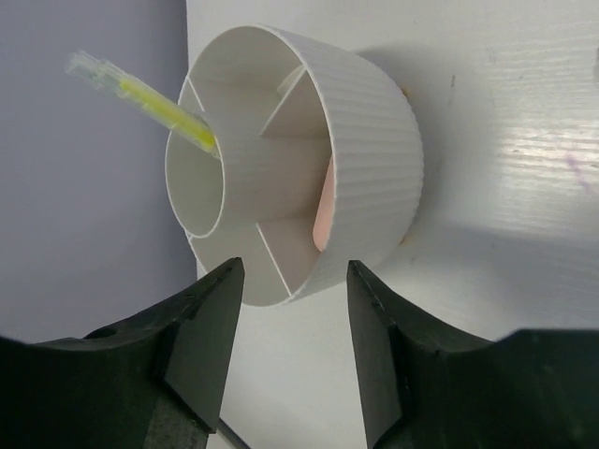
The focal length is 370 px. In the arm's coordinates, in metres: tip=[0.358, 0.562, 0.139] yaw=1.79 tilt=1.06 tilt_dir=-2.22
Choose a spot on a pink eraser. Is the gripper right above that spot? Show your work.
Pink eraser: at (325, 201)
Going straight down, the gripper lands at: (329, 261)
Gap right in the image ~ -0.024 m
Gap up in the image ~ 0.024 m
Image right, in the arm's axes = (cos(yaw), sin(yaw)) = (cos(1.79), sin(1.79)) = (-0.217, 0.976)
Image up, in the arm's axes = (-sin(yaw), cos(yaw)) = (-0.976, -0.217)
Move = gap right * image right + gap up * image up = -0.024 * (-0.217, 0.976) + 0.024 * (-0.976, -0.217) = (-0.018, -0.029) m
New position = tip + move = (0.358, 0.562) + (-0.018, -0.029) = (0.340, 0.533) m
Length of the move = sqrt((-0.018)**2 + (-0.029)**2) = 0.034 m
Lined up (within 0.02 m)? 0.034 >= 0.02, so no
